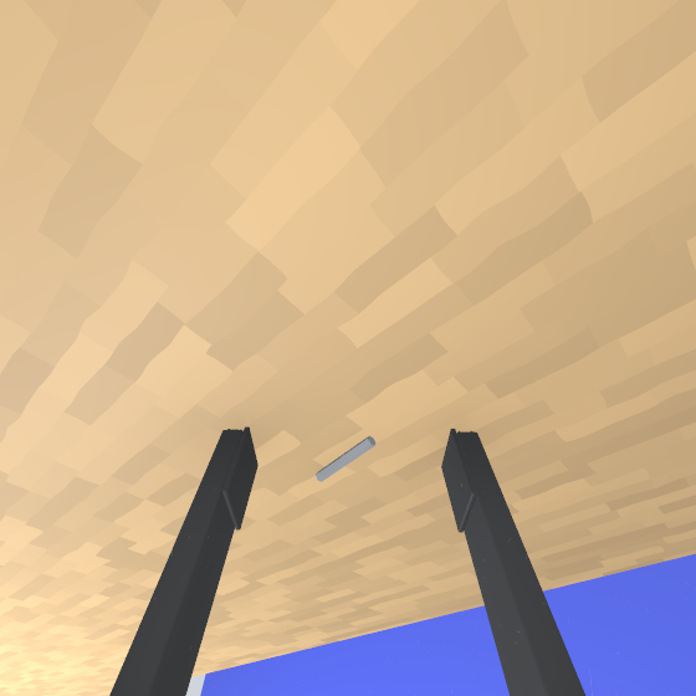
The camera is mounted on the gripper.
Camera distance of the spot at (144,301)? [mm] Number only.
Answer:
85
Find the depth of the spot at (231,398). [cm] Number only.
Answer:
10.7
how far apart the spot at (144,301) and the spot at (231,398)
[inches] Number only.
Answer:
1.5
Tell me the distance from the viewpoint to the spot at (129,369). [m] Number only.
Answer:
0.099
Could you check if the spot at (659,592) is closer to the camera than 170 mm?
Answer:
No.
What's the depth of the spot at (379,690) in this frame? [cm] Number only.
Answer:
52.3
